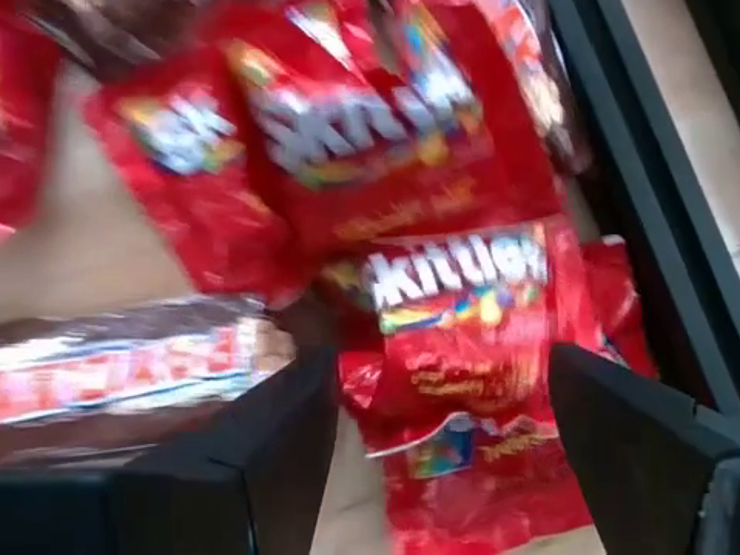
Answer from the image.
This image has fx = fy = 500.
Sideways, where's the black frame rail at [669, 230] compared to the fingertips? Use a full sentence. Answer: Measured left/right from the fingertips, the black frame rail at [669, 230] sits 5.7 cm to the right.
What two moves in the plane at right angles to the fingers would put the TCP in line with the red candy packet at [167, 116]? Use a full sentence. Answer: In its own frame, the gripper should go toward the red candy packet at [167, 116] by 7.0 cm to the left and 5.0 cm up.
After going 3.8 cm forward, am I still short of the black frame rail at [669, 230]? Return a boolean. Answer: False
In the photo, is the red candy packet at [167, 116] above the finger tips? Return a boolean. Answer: True.
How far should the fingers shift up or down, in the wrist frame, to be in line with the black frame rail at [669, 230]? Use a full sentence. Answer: According to the wrist camera, the black frame rail at [669, 230] sits relative to the claw's center line at 2.2 cm up.
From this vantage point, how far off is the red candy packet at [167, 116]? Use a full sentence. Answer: Measured from the camera, the red candy packet at [167, 116] is 12.5 cm away.
